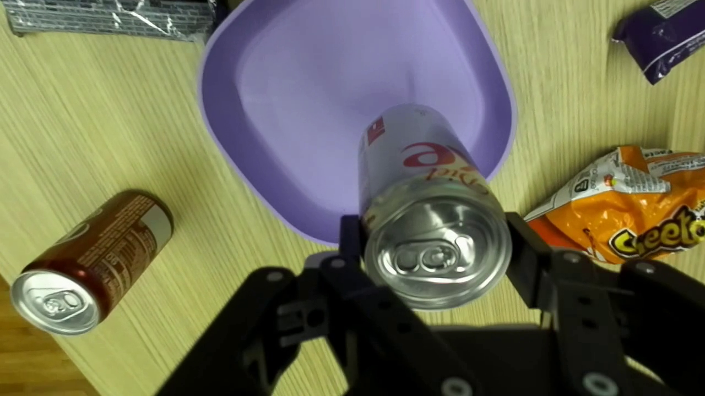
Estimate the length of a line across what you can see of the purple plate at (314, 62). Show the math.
Physical size ≈ 18.5 cm
Edge pixels: (222, 151), (489, 38)
Apparent size = √((489 - 222)² + (151 - 38)²) = 290 px
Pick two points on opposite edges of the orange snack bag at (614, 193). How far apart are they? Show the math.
Physical size ≈ 7.8 cm
Edge pixels: (614, 150), (614, 263)
Apparent size = 263 - 150 = 113 px
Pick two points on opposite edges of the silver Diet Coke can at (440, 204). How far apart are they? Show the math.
Physical size ≈ 5.2 cm
Edge pixels: (360, 212), (497, 200)
Apparent size = √((497 - 360)² + (212 - 200)²) = 138 px
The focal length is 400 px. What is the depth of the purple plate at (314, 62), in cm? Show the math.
Distance = focal length · physical size / apparent size = 400 · 18.5 / 290 = 25.5 cm
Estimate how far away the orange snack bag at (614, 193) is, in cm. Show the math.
Distance = focal length · physical size / apparent size = 400 · 7.8 / 113 = 27.6 cm
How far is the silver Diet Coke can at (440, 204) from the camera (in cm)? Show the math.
Distance = focal length · physical size / apparent size = 400 · 5.2 / 138 = 15.1 cm
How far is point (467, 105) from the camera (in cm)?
27.8
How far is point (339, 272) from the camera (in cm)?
11.4
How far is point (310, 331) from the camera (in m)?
0.114
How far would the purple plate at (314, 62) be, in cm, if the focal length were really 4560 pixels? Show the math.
Distance = focal length · physical size / apparent size = 4560 · 18.5 / 290 = 290.9 cm
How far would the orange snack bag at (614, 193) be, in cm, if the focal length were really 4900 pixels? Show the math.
Distance = focal length · physical size / apparent size = 4900 · 7.8 / 113 = 338.2 cm
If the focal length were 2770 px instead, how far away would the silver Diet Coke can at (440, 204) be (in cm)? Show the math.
Distance = focal length · physical size / apparent size = 2770 · 5.2 / 138 = 104.4 cm
